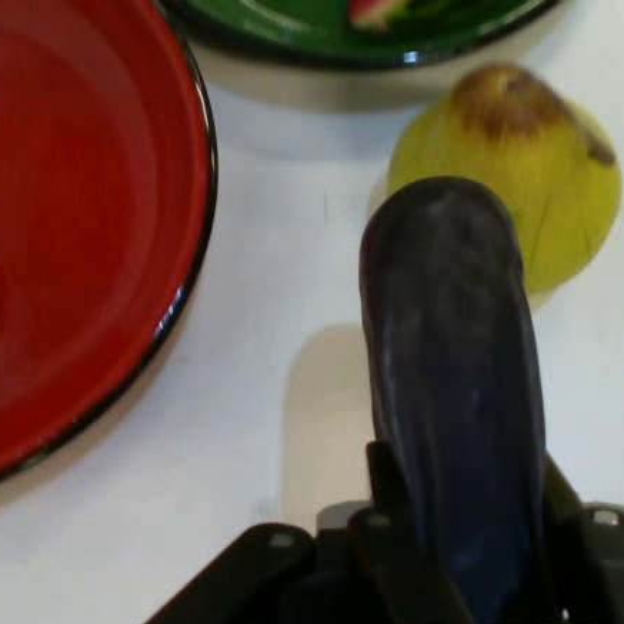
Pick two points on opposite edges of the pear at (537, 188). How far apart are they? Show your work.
Physical span: about 7.3 cm
Edges: (423, 113), (608, 235)
Span in the image = sqrt((608 - 423)^2 + (235 - 113)^2) = 222 px
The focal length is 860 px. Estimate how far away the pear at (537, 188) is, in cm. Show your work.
Depth = focal length * physical span / span in the image = 860 * 7.3 / 222 = 28.3 cm
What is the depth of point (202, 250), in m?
0.305
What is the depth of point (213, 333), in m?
0.328
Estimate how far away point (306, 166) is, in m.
0.345
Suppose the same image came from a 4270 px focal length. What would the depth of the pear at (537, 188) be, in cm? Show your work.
Depth = focal length * physical span / span in the image = 4270 * 7.3 / 222 = 140.4 cm
